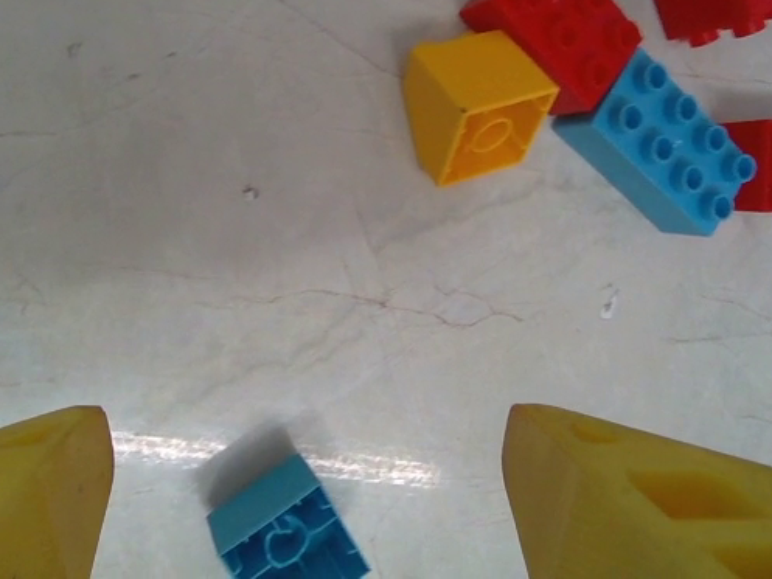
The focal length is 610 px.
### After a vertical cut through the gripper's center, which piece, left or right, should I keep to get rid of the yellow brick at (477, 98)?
Left

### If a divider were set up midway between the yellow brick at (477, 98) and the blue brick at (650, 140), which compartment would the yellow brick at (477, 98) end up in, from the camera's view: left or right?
Left

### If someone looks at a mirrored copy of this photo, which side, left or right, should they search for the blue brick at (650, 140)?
Left

